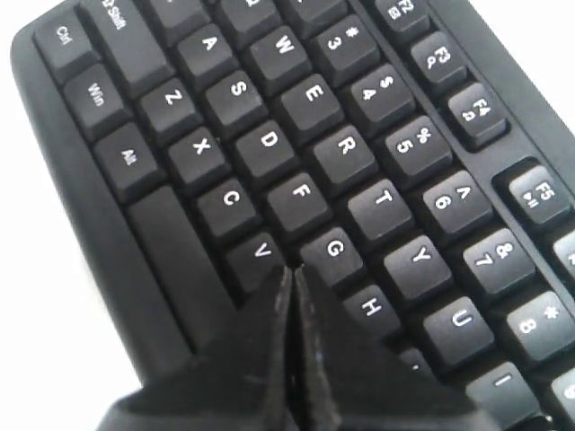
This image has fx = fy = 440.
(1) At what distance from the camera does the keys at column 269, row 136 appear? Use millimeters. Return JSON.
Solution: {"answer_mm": 132}
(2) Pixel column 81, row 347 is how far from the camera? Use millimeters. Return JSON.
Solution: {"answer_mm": 147}
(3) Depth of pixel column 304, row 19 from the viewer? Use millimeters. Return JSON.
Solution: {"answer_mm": 136}
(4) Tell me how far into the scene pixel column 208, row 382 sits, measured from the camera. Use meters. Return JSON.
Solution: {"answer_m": 0.06}
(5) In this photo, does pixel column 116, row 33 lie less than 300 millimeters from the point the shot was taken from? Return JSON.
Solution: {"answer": true}
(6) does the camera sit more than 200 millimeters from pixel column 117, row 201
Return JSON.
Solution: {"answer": false}
